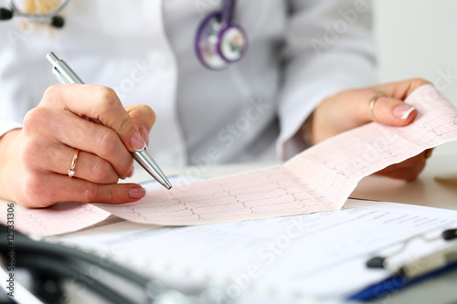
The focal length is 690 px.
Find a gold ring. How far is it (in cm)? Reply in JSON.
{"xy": [73, 163], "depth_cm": 43.0}
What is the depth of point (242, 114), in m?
0.73
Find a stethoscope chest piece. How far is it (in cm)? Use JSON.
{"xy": [219, 41], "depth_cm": 63.2}
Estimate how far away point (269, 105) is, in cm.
74.4
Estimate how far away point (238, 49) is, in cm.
65.3
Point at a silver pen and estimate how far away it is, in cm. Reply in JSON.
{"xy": [139, 154], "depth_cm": 44.0}
